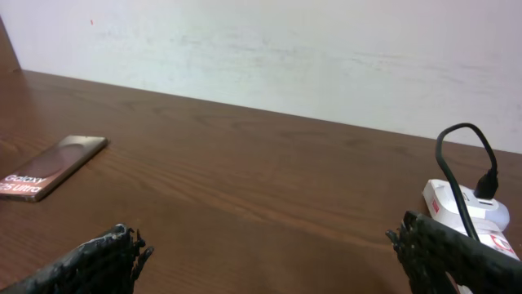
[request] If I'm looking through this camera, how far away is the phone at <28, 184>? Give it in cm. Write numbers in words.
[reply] Thirty-five centimetres.
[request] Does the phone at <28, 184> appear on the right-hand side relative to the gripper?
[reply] No.
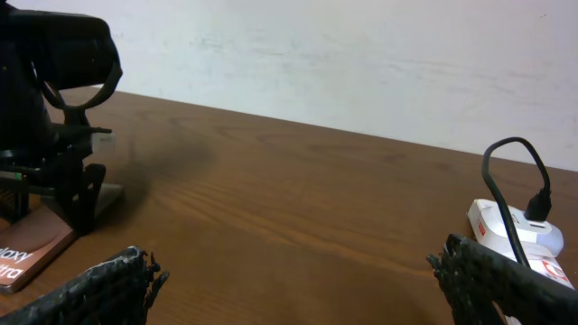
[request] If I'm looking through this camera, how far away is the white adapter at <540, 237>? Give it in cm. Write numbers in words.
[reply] Twenty-seven centimetres.
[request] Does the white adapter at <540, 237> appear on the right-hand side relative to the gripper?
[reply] Yes.
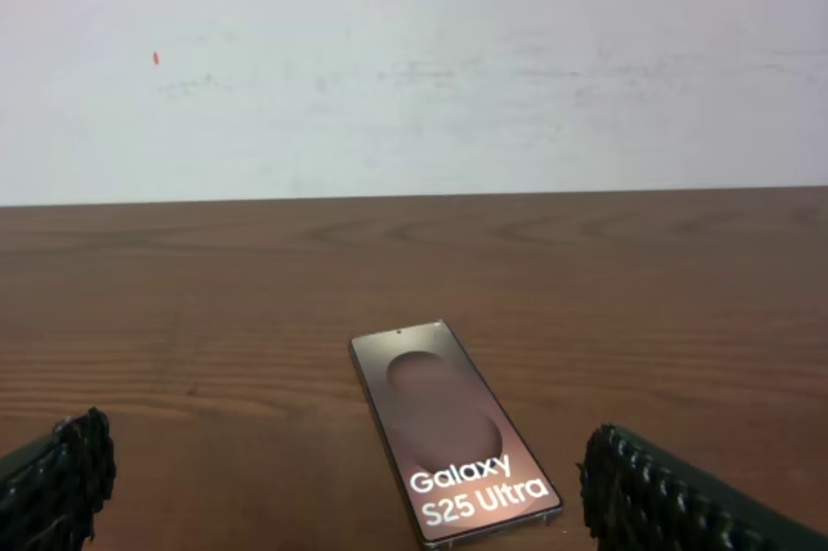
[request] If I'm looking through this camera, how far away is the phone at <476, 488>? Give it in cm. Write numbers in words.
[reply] Twenty-five centimetres.
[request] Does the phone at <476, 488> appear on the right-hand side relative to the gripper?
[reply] Yes.
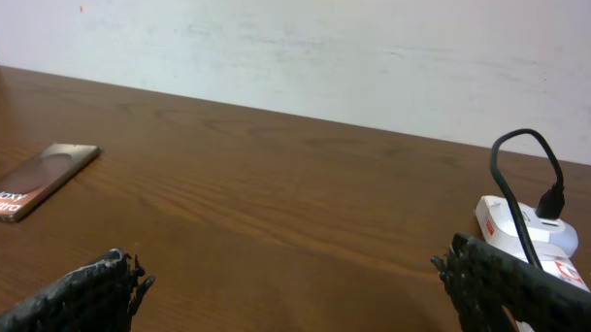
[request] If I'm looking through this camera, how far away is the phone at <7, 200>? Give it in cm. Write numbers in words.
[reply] Thirty-five centimetres.
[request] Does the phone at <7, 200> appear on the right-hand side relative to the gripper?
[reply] No.
